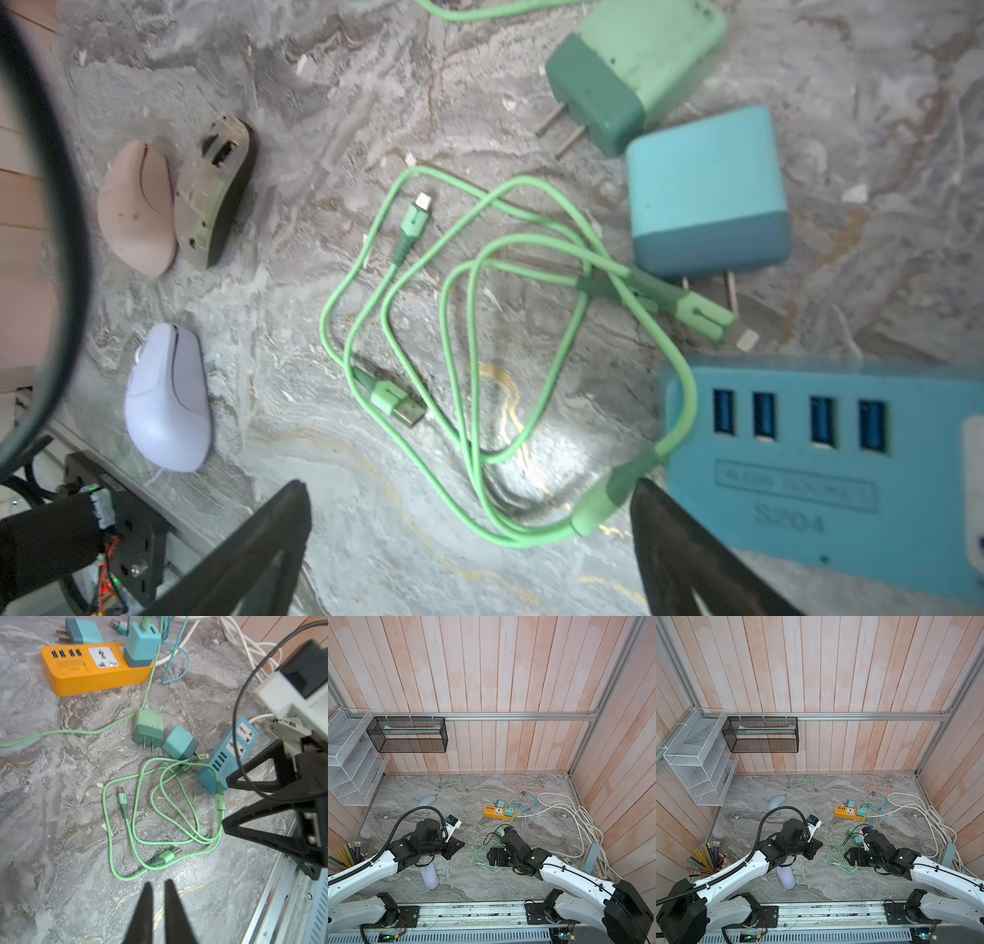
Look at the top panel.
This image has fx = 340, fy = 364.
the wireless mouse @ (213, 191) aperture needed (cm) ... 4.7
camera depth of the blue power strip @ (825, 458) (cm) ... 9.5
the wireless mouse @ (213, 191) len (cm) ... 11.1
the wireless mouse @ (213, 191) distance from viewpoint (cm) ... 24.5
